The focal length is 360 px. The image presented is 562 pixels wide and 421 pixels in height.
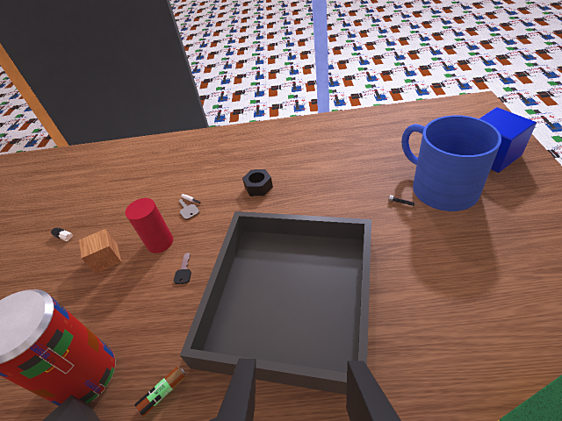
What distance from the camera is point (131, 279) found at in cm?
45.6

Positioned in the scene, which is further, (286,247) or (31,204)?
(31,204)

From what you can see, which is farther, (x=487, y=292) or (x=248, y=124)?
(x=248, y=124)

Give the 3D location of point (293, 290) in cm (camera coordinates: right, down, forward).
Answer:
(1.5, 9.3, 41.2)

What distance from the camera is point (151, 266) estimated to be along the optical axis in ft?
1.533

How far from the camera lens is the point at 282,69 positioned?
2.325 metres

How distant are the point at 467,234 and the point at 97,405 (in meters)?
0.452

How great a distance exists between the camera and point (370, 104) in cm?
190.3

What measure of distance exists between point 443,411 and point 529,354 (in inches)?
4.04

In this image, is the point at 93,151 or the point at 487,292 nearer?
the point at 487,292

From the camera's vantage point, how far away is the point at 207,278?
0.443 m

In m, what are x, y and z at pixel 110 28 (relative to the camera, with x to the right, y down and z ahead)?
(-0.682, -0.728, 1.422)

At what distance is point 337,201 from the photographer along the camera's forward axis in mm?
507

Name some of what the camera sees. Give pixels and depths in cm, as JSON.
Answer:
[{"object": "battery", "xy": [160, 390], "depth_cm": 34.2}, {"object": "tray", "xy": [286, 300], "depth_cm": 40.5}, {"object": "block", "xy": [99, 251], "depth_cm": 45.1}, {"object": "key", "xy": [183, 272], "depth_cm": 45.0}, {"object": "mug", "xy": [450, 171], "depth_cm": 42.5}, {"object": "can", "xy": [51, 349], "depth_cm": 29.3}]

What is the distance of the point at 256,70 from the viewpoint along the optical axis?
2.363m

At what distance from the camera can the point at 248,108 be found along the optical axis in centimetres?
203.6

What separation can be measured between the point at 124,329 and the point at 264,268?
175mm

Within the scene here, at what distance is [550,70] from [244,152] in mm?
2098
